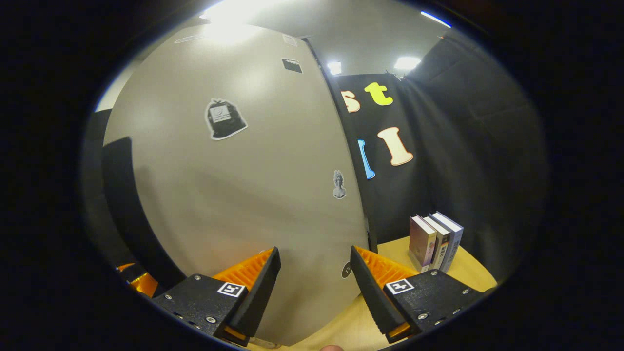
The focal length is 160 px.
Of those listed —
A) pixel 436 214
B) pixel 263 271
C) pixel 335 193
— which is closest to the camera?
pixel 263 271

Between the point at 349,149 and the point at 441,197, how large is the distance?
900 millimetres

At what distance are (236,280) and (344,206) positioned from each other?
216 mm

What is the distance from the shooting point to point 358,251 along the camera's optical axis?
0.409 feet

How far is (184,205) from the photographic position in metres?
0.08

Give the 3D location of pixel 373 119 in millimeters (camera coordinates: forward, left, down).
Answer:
(1031, -457, -505)

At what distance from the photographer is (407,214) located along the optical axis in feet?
2.69

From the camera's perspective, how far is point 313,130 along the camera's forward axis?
220 mm

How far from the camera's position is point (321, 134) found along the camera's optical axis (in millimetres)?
236

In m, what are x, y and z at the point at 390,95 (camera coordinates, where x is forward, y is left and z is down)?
(1.059, -0.689, -0.838)

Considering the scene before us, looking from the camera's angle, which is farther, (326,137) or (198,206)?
(326,137)

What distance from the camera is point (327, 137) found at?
24.6cm

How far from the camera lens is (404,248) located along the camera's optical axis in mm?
554

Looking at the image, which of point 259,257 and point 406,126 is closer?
point 259,257

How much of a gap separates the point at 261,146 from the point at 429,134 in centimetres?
114.4

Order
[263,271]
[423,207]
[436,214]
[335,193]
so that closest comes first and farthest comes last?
[263,271] → [335,193] → [436,214] → [423,207]

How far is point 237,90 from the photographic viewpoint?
0.407ft

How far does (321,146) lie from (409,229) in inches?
36.35

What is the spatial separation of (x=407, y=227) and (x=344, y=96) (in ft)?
4.09

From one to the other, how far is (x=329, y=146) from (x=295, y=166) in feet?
0.30

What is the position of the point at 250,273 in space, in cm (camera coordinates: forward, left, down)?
(8.7, 4.6, 7.8)

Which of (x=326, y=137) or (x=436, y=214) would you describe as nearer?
(x=326, y=137)

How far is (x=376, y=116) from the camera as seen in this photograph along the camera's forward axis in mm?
1036
